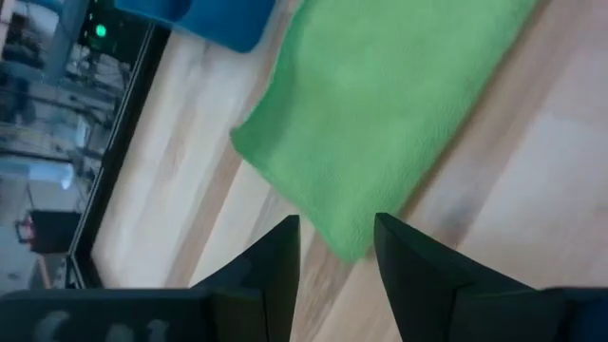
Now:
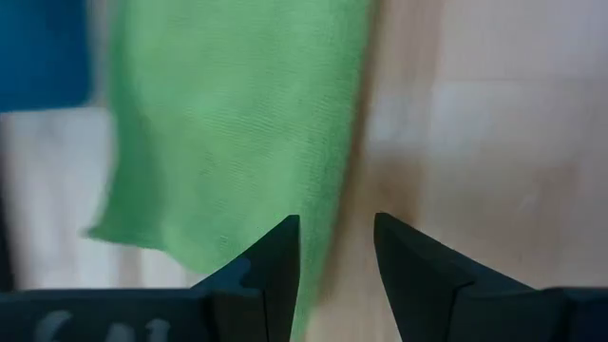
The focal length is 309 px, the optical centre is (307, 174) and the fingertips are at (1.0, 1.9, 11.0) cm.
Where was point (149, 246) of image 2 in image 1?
[254, 164]
